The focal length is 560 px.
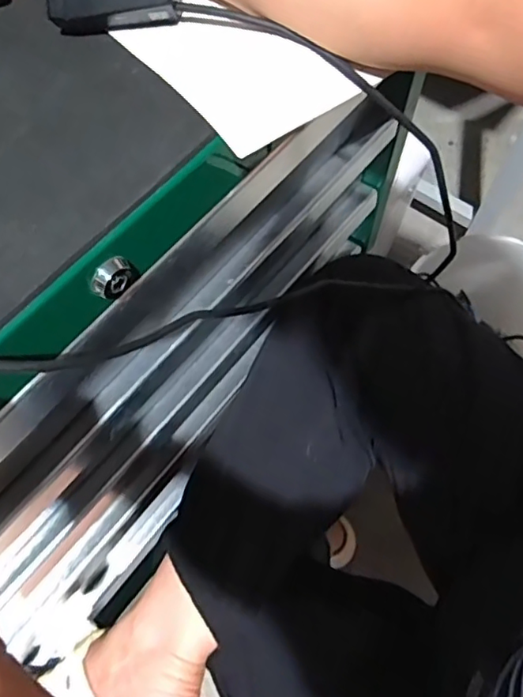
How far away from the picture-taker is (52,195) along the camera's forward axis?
0.245 metres

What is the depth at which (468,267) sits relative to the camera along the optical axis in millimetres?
954

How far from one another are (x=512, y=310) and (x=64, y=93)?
89.3cm

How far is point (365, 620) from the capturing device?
53.5 centimetres

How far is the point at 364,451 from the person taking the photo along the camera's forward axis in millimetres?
500

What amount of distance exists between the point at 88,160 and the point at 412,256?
1.129 m

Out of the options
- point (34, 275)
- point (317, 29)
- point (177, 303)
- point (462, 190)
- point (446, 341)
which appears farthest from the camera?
point (462, 190)

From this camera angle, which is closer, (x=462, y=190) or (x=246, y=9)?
(x=246, y=9)

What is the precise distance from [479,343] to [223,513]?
281 mm

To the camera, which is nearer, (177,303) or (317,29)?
(317,29)

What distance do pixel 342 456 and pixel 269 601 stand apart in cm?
13.8

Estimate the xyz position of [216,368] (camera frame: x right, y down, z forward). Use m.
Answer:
(-0.041, 0.014, 0.505)

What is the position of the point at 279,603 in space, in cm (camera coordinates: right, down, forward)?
(1.2, 20.7, 52.2)

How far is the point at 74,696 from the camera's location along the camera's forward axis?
527mm

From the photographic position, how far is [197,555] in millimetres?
524

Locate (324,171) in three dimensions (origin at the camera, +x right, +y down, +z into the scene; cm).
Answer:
(5.0, -14.4, 43.7)

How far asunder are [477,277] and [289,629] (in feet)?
2.192

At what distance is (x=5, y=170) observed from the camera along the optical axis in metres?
0.251

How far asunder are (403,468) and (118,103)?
37.4 cm

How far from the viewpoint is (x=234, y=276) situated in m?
0.406

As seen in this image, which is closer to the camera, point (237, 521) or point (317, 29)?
point (317, 29)

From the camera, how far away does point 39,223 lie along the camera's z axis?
0.786 feet

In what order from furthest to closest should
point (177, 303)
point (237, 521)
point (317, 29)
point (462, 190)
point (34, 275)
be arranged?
1. point (462, 190)
2. point (237, 521)
3. point (177, 303)
4. point (317, 29)
5. point (34, 275)
